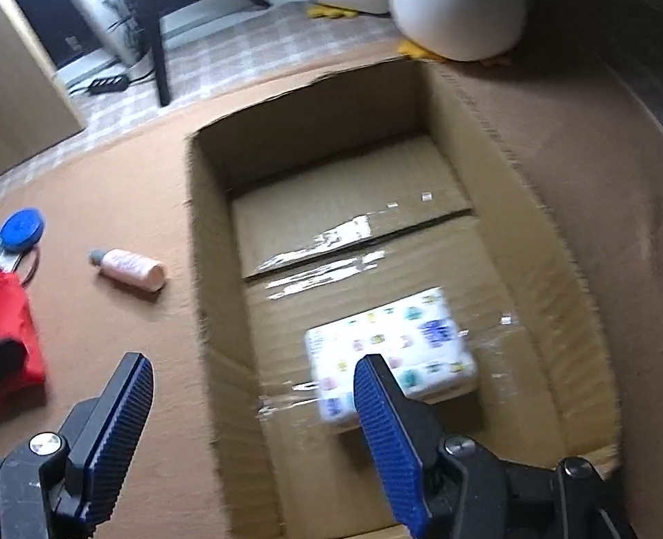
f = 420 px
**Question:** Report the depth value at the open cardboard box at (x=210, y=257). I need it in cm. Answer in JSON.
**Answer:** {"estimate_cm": 21.9}

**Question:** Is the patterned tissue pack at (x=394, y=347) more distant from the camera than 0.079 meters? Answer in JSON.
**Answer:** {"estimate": true}

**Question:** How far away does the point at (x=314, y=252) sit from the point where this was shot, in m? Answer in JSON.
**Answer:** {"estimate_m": 0.257}

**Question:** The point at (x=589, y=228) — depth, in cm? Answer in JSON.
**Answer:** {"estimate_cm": 23.2}

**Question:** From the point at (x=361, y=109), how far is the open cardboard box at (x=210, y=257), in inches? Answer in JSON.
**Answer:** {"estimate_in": 5.5}

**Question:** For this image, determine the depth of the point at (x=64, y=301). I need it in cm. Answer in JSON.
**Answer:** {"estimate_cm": 28.3}

